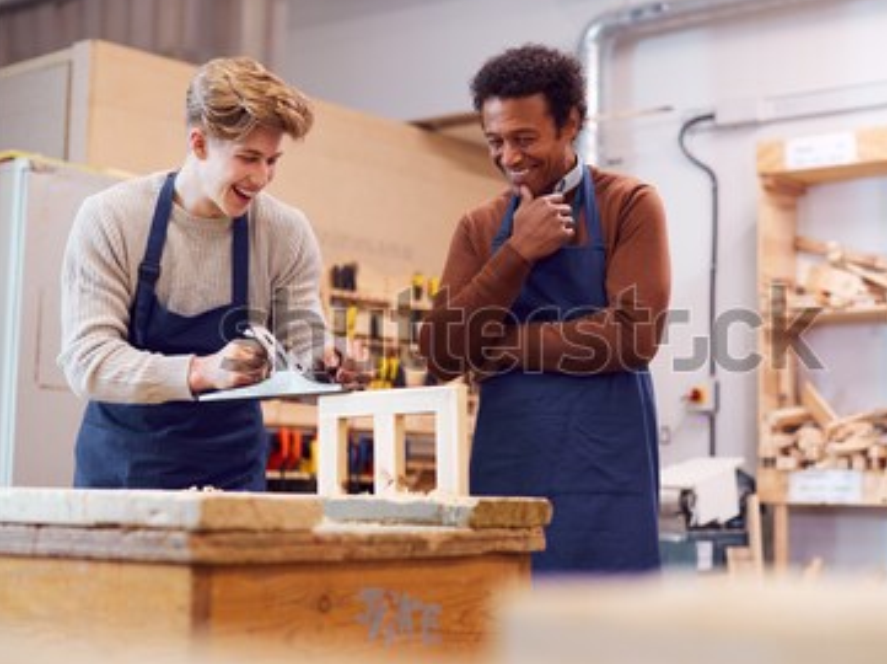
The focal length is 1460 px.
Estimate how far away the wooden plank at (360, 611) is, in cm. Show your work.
Endpoints: (191, 592), (530, 578)
True span ~ 35.5 cm
Span in the image = sqrt((530 - 191)**2 + (592 - 578)**2) = 339 px
Distance = focal length * true span / span in the image = 1460 * 35.5 / 339 = 152.9 cm
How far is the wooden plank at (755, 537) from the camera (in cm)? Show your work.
Endpoints: (753, 493), (757, 572)
True span ~ 30.5 cm
Span in the image = sqrt((757 - 753)**2 + (572 - 493)**2) = 79 px
Distance = focal length * true span / span in the image = 1460 * 30.5 / 79 = 563.7 cm
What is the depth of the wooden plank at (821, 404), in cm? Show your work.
Endpoints: (801, 382), (836, 422)
True span ~ 21.5 cm
Span in the image = sqrt((836 - 801)**2 + (422 - 382)**2) = 53 px
Distance = focal length * true span / span in the image = 1460 * 21.5 / 53 = 592.3 cm
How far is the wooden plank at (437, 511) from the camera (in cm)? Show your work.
Endpoints: (322, 510), (552, 513)
True span ~ 28.6 cm
Span in the image = sqrt((552 - 322)**2 + (513 - 510)**2) = 230 px
Distance = focal length * true span / span in the image = 1460 * 28.6 / 230 = 181.5 cm
